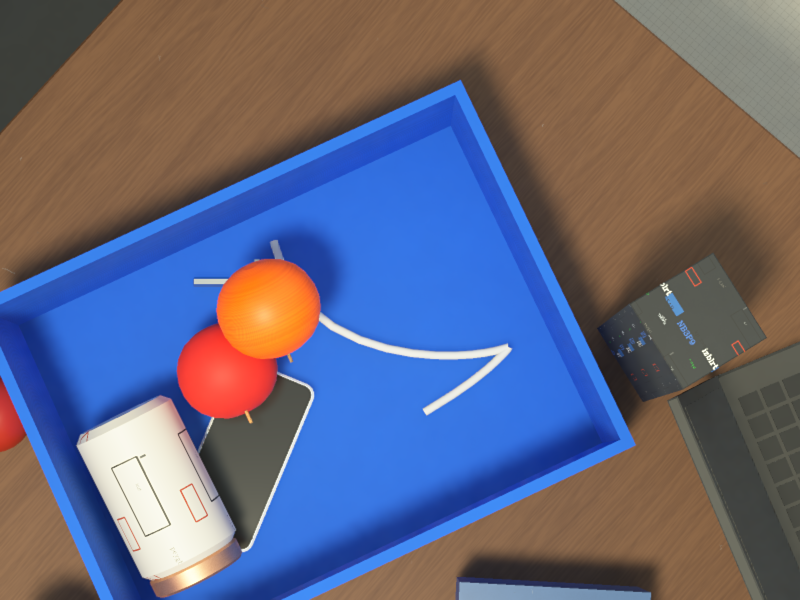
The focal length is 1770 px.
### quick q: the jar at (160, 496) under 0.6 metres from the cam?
No.

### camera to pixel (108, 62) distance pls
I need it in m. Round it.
1.4

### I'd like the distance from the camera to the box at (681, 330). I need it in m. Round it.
1.2

